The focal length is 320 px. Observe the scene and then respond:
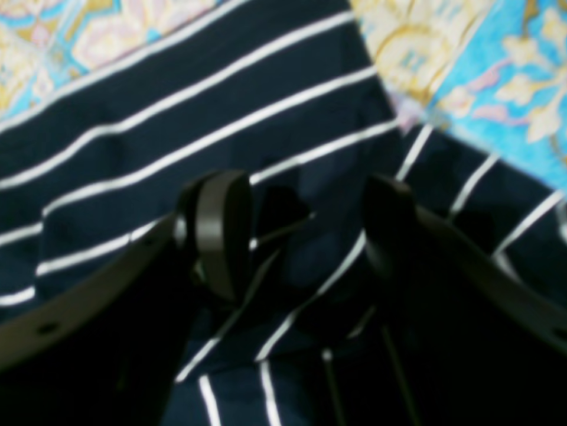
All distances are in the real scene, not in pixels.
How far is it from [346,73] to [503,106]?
0.069 m

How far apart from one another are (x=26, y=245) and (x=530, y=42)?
252 millimetres

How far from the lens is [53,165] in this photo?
0.533ft

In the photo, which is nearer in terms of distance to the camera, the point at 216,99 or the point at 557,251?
the point at 557,251

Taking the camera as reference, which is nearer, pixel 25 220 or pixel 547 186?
pixel 547 186

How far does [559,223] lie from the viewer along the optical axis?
0.123 metres

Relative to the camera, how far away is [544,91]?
0.432 ft

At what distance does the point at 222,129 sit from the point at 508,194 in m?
0.128

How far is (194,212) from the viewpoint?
9.0cm

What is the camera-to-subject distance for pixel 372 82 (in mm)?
143

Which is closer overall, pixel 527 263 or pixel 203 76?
pixel 527 263

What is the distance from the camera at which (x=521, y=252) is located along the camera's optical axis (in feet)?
0.410

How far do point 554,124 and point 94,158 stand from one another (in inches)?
8.16

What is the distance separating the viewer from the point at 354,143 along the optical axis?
141mm

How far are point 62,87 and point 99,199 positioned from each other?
0.063 m

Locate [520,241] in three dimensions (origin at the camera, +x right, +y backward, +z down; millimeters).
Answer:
(96, -125, 12)

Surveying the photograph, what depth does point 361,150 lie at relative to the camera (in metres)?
0.141

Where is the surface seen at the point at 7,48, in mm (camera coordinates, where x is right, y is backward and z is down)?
(-150, -182, -89)

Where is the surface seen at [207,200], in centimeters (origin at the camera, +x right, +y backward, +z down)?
(-2.1, -9.0, -0.3)

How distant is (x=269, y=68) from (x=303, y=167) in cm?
4.9

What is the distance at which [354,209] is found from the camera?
0.133 meters
